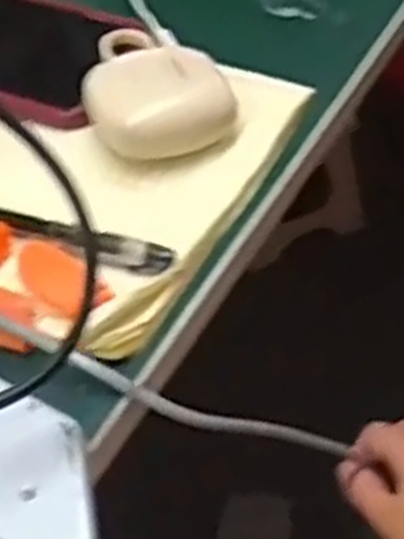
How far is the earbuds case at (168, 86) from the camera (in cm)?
46.7
